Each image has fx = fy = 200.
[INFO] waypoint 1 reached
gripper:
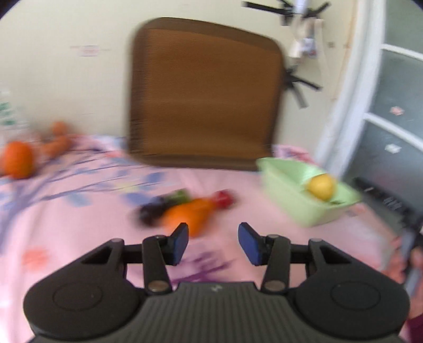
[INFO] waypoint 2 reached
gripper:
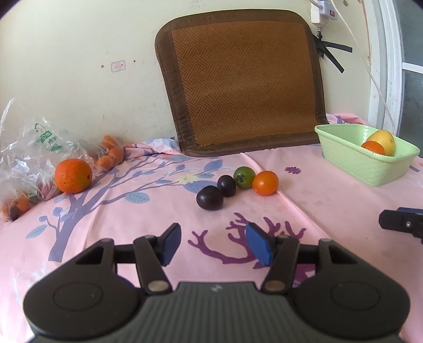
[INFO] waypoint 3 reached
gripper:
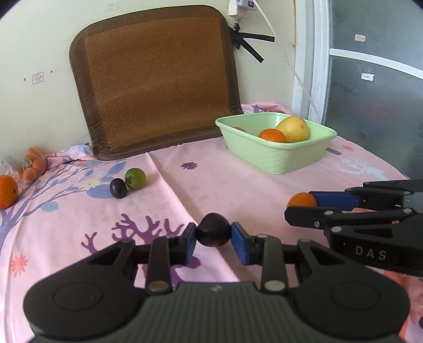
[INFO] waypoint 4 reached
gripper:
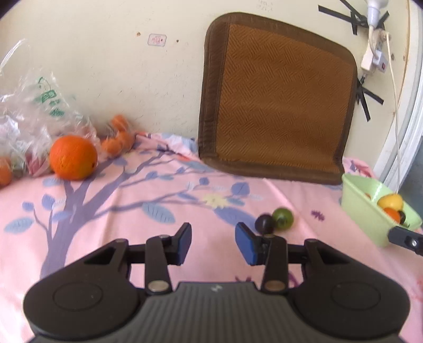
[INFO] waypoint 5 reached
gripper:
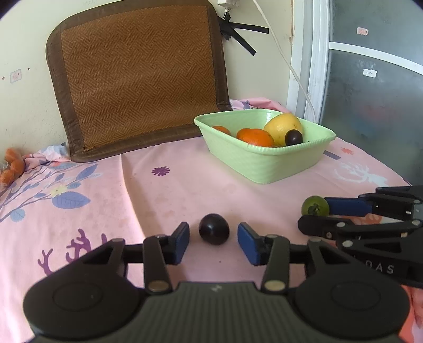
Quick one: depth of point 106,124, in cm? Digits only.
36.0

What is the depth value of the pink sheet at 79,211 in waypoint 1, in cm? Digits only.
19.6

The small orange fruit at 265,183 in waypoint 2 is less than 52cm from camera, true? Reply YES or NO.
YES

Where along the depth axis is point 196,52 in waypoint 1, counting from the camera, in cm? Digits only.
35.1

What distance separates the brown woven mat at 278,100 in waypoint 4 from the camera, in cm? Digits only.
36.9

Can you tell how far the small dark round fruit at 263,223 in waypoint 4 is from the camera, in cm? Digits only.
20.7

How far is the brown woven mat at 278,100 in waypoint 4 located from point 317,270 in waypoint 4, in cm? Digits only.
37.6

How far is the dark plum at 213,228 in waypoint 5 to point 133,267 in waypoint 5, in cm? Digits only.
7.0

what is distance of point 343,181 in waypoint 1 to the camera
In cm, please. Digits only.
58.8

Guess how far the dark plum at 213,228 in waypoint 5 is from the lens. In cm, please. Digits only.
14.8

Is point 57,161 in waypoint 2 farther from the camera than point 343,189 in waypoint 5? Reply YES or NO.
YES

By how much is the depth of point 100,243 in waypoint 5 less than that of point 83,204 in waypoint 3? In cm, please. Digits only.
6.8

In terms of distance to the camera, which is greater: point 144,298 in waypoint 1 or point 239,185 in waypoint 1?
point 239,185 in waypoint 1

